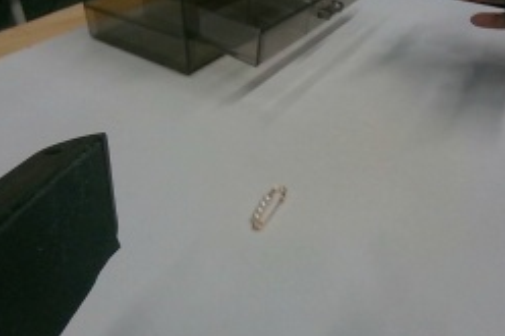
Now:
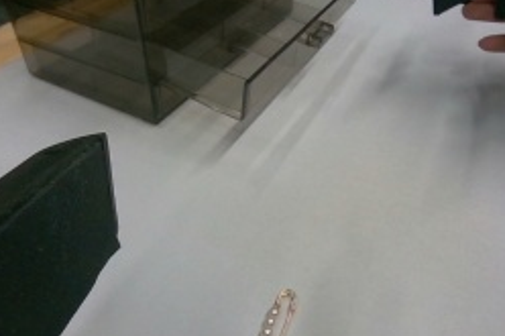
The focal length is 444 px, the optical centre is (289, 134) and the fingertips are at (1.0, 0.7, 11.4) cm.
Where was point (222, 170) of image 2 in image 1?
[240, 108]
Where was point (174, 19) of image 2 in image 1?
out of view
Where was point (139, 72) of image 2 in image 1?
[177, 28]
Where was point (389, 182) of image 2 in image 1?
[380, 126]
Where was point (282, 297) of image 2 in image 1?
[275, 191]
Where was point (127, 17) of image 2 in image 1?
out of view
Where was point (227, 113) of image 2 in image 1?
[246, 61]
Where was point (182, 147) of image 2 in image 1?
[208, 92]
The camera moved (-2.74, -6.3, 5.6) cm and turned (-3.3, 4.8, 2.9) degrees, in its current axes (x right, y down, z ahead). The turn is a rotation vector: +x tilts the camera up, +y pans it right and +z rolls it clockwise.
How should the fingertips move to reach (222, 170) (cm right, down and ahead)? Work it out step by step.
Same point in image 1: (240, 108)
Lens distortion: small
Corrected for the turn = (240, 108) rotated by (3.3, -4.8, -2.9) degrees = (200, 85)
Shift in y = 85 − 170 = -85 px
Pixels from centre = 85 − 134 = -49 px
Depth = (focal length × move down − pixels from centre × move ahead) ÷ shift = (444 × (-6.3) − (-49) × 5.6) ÷ (-85) = (-2797.2 − (-274.4)) ÷ (-85) = -2522.8 ÷ (-85) = 29.7 cm
Right of the camera = (x − centre x) × depth ÷ focal length = (222 − 289) × 29.7 ÷ 444 = -4.5 cm
Down from the camera = (y − centre y) × depth ÷ focal length = (170 − 134) × 29.7 ÷ 444 = 2.4 cm
Offset = (right, down, depth) − fingertips = (-4.5, 2.4, 29.7) − (1.0, 0.7, 11.4) = (-5.5, 1.7, 18.3) cm
Is that point where the fingertips would close? no
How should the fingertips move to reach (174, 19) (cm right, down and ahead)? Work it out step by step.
Same point in image 1: out of view, so can't triangulate
Estimated depth ≈ 30.5 cm
Right of the camera = (x − centre x) × depth ÷ focal length = (174 − 289) × 30.5 ÷ 444 = -7.9 cm
Down from the camera = (y − centre y) × depth ÷ focal length = (19 − 134) × 30.5 ÷ 444 = -7.9 cm
Offset = (right, down, depth) − fingertips = (-7.9, -7.9, 30.5) − (1.0, 0.7, 11.4) = (-8.9, -8.6, 19.1) cm
Is that point where the fingertips would close? no
